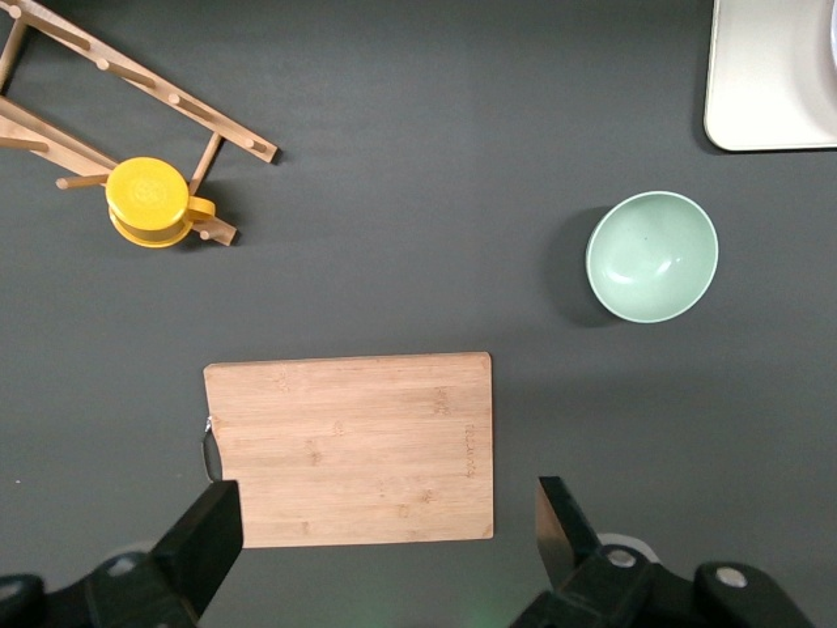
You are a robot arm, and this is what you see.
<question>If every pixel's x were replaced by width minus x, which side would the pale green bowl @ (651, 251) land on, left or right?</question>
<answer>Left</answer>
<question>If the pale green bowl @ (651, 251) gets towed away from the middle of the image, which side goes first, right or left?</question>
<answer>Right</answer>
